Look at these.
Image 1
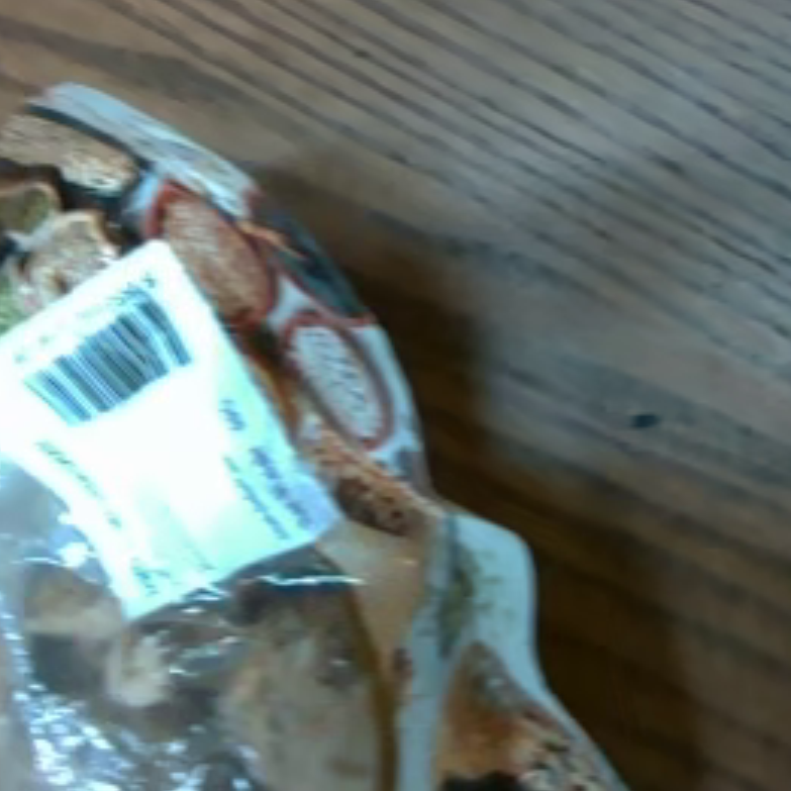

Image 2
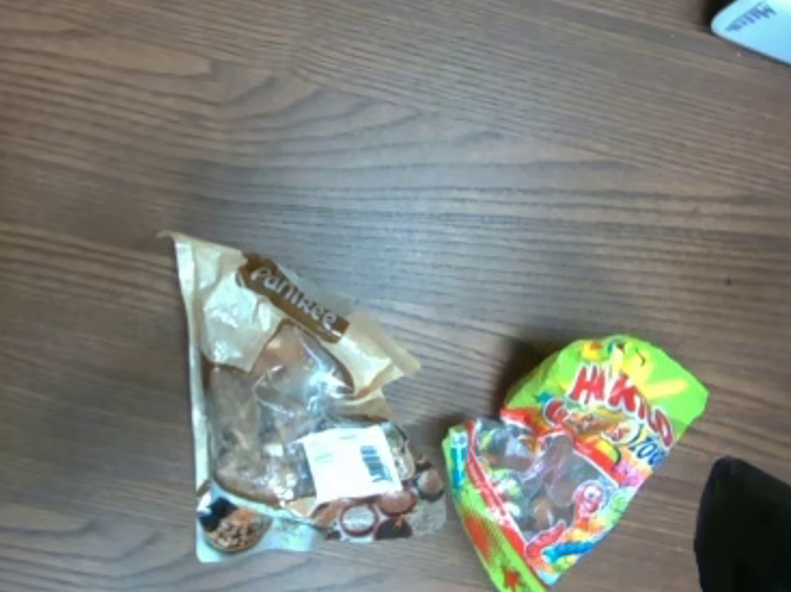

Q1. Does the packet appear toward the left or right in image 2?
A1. right

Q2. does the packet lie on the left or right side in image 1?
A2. left

